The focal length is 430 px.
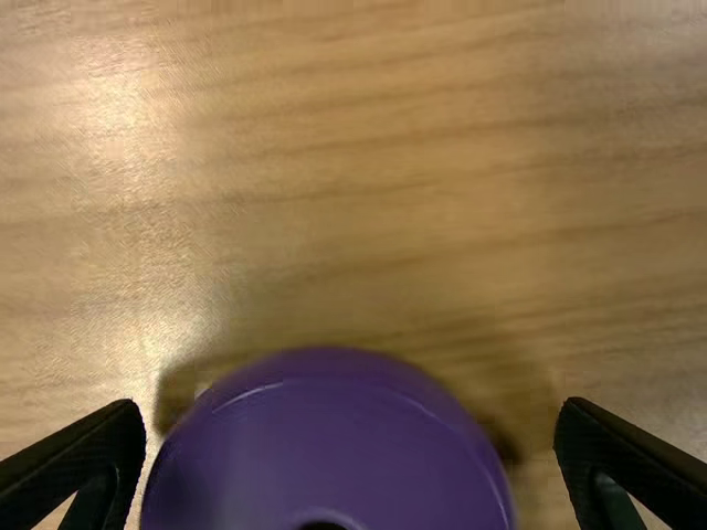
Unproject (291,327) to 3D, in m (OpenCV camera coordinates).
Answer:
(-0.013, 0.014, 0.100)

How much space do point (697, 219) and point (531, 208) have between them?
36 millimetres

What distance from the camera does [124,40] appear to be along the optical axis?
0.099m

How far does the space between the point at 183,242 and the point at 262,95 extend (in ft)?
0.127

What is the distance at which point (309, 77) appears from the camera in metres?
0.097

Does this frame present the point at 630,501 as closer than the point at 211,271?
Yes

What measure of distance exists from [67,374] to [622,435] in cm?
12.0

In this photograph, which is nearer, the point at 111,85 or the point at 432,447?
the point at 432,447

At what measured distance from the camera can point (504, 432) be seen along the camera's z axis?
0.098m

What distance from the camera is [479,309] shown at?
97mm

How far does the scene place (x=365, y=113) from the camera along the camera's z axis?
96 millimetres

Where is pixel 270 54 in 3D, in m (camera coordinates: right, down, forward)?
(-0.017, -0.048, 0.097)

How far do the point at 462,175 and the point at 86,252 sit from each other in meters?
0.090

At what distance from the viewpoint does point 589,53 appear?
93 millimetres

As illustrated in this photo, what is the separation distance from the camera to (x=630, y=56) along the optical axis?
0.303ft

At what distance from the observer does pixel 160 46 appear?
9.8cm

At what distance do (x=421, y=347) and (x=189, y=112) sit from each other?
0.076m

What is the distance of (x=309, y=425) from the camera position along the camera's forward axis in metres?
0.081

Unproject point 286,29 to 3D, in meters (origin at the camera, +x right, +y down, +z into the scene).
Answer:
(-0.014, -0.054, 0.096)

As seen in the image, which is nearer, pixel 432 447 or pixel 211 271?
pixel 432 447

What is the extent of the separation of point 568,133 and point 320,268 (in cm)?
6.3
